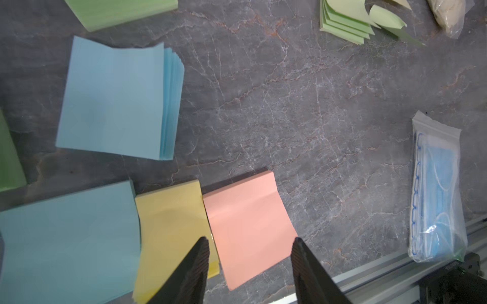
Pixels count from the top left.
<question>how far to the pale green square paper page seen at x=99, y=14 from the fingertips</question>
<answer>18.9 centimetres</answer>
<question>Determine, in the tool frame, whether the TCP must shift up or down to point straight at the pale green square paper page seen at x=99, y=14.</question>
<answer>up</answer>
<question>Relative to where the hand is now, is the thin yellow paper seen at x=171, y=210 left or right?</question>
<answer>left</answer>
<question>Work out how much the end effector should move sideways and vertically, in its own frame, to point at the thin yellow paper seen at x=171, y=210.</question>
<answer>left by 6.5 centimetres, down by 2.1 centimetres</answer>
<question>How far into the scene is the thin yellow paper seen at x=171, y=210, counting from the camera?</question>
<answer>14.6 centimetres</answer>
